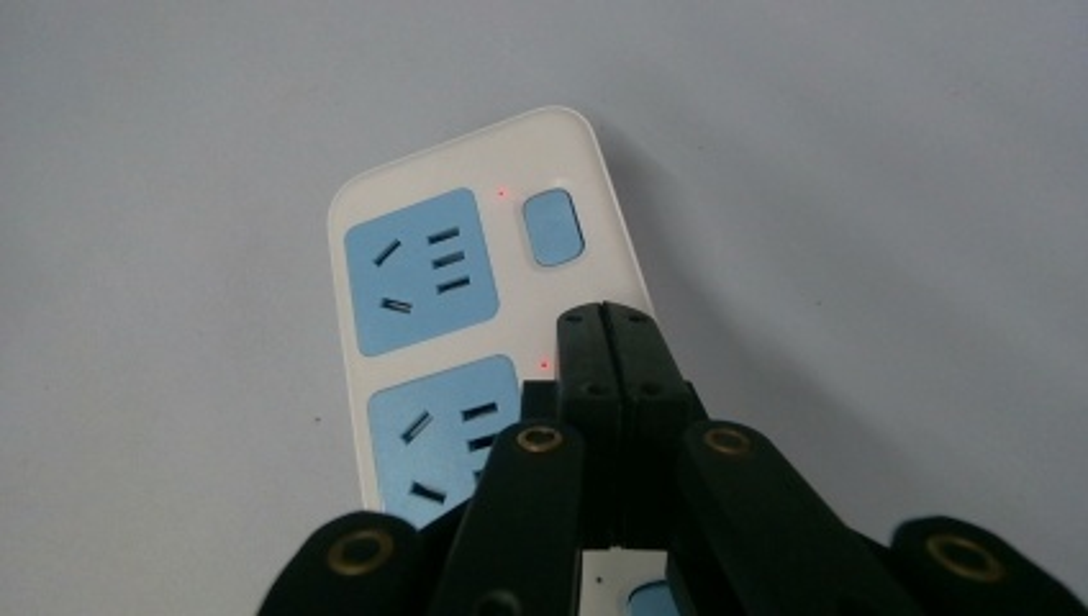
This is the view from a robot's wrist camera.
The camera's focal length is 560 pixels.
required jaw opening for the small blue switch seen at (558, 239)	0.01m
